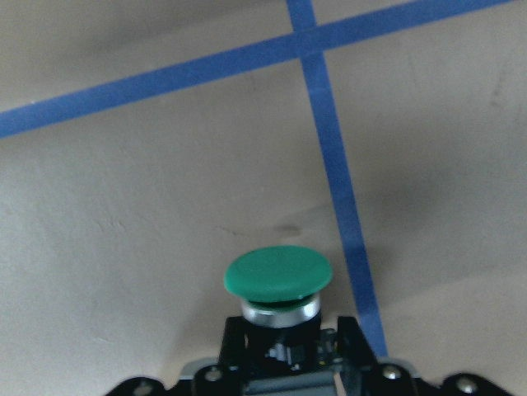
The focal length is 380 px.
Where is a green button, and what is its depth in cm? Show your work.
Location: (275, 274)
Edges: (225, 274), (332, 274)
Size in pixels = 332 - 225 = 107 px
Real size ≈ 4.3 cm
Depth = focal length · real size / size in pixels = 380 · 4.3 / 107 = 15.3 cm
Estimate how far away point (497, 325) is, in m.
0.18
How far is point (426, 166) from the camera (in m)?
0.17
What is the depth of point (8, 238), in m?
0.17
